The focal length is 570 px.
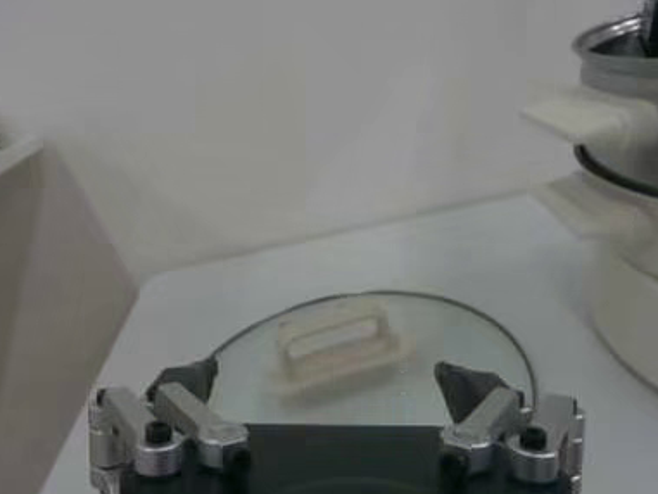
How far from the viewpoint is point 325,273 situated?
2.056 feet

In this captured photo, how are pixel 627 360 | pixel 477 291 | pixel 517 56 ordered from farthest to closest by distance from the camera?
pixel 517 56, pixel 477 291, pixel 627 360

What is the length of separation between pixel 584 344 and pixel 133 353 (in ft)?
1.34

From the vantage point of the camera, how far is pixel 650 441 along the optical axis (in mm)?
354

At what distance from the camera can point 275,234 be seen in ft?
2.35

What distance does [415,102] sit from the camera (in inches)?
25.84

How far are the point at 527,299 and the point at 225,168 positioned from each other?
372 mm

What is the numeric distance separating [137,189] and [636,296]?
0.54 metres

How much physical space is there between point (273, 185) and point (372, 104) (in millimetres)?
152

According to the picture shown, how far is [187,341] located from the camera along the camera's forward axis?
55.9cm

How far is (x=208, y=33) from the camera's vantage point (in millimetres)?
611

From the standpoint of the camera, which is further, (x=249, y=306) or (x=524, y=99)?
(x=524, y=99)

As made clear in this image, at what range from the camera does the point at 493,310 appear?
0.51m

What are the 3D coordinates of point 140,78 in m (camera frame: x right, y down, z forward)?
(-0.213, -0.190, 0.628)

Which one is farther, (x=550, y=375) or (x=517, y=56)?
(x=517, y=56)

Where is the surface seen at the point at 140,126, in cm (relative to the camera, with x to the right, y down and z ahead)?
(-22.0, -14.0, 65.1)

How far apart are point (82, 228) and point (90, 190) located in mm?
53

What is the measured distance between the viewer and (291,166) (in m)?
0.68

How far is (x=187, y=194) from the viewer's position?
690 mm

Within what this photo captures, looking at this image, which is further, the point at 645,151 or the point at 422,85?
the point at 422,85

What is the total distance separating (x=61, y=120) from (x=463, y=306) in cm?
49.2

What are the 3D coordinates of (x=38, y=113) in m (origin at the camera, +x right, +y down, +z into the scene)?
(-0.335, -0.154, 0.638)

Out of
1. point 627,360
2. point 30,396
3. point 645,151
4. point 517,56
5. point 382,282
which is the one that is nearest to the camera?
point 645,151
